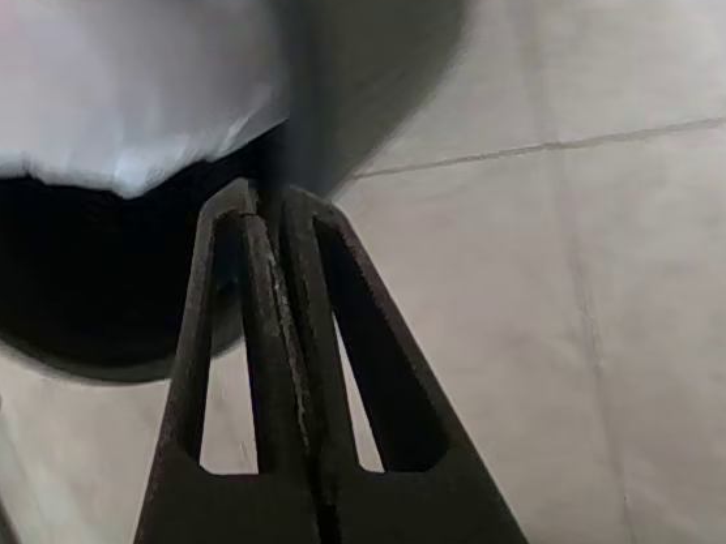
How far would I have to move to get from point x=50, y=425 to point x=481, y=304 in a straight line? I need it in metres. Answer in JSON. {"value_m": 0.492}
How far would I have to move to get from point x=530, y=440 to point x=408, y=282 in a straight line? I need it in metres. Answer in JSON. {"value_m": 0.134}
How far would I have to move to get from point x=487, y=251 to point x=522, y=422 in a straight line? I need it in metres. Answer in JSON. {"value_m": 0.126}
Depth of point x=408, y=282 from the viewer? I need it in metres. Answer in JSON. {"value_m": 0.587}
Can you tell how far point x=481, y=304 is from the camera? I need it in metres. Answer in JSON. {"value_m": 0.568}
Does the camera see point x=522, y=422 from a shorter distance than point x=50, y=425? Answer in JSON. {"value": true}
